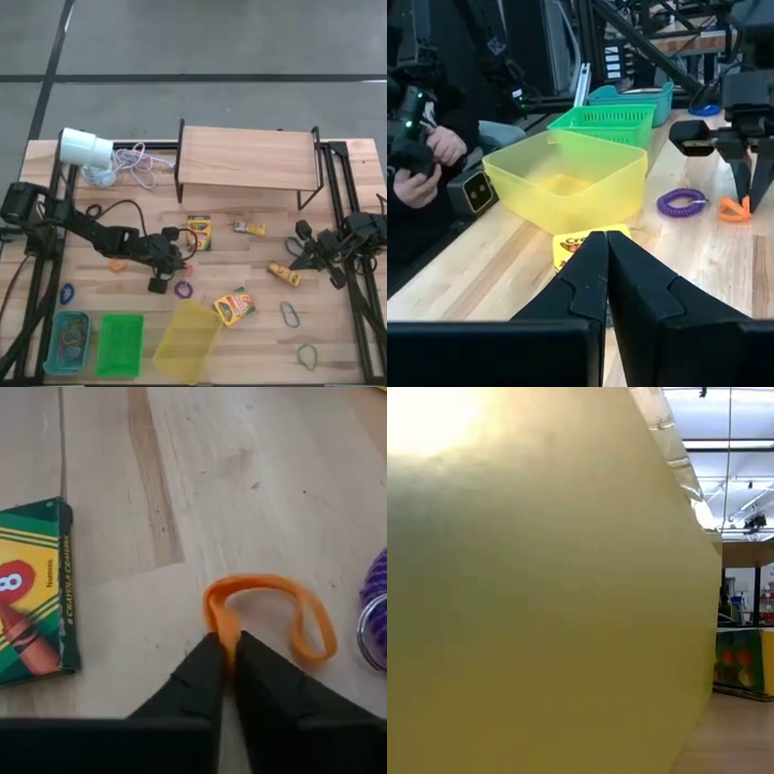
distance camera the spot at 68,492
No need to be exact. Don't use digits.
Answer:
One hundred fifty-one millimetres
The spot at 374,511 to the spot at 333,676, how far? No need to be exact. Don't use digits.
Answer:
Sixty-five millimetres
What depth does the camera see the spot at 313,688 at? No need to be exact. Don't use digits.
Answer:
Sixty-nine millimetres
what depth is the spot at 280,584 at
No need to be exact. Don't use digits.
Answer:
One hundred fourteen millimetres
